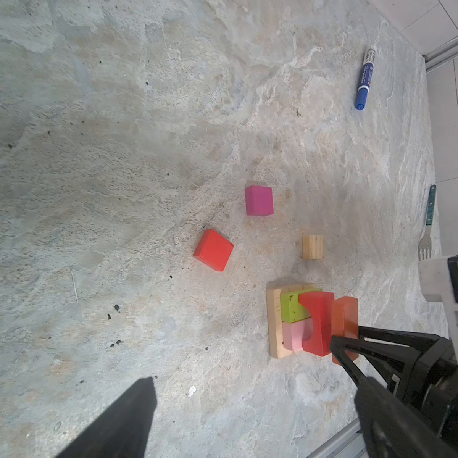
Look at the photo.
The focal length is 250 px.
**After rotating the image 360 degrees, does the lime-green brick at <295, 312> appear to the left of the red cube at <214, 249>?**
No.

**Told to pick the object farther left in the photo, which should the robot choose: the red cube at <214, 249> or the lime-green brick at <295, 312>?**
The red cube.

